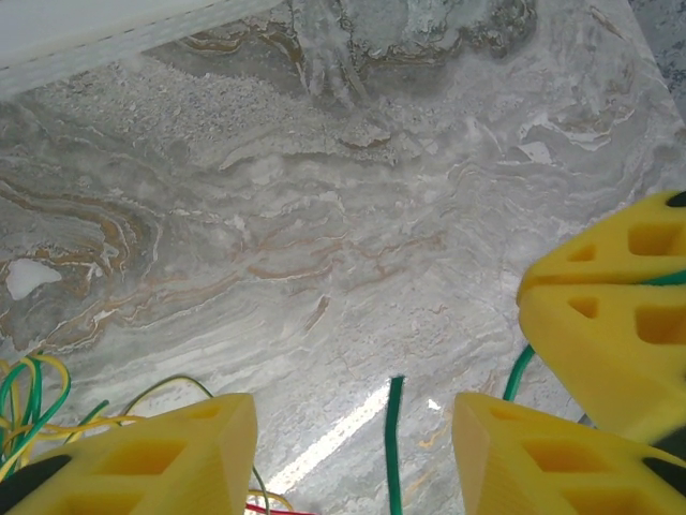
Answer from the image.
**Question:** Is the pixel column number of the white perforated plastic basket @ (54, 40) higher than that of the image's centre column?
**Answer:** No.

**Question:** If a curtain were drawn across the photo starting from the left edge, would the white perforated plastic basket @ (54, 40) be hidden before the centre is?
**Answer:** Yes.

